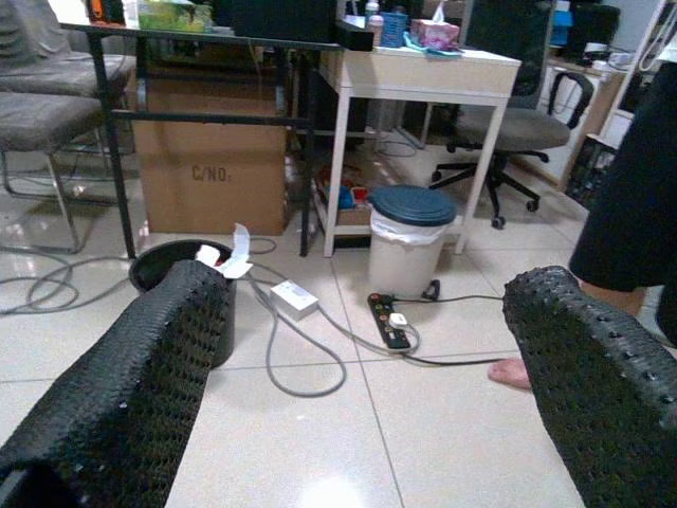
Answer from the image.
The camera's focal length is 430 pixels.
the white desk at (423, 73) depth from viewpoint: 131.1 cm.
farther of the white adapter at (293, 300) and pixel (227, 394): The white adapter at (293, 300).
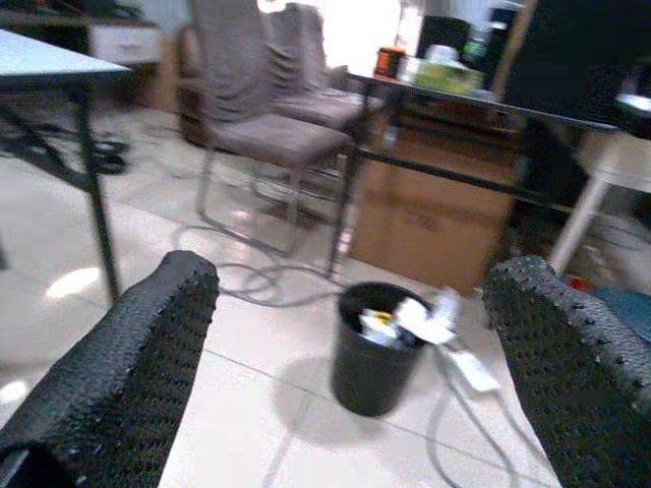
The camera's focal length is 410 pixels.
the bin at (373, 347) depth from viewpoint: 87.8 cm.
